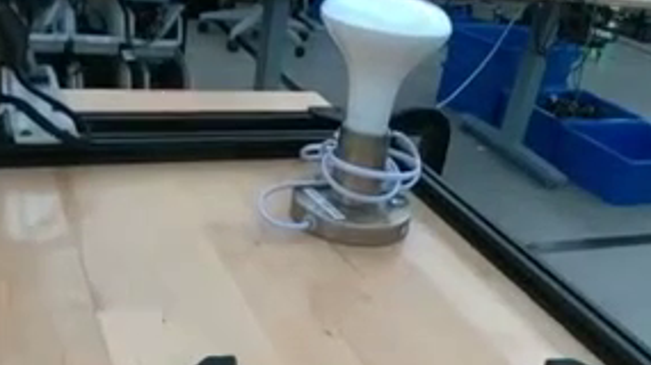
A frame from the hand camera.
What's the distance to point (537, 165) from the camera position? Roughly 10.0 feet.
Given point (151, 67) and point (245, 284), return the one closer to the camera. Point (245, 284).
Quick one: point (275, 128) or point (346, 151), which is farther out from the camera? Point (275, 128).
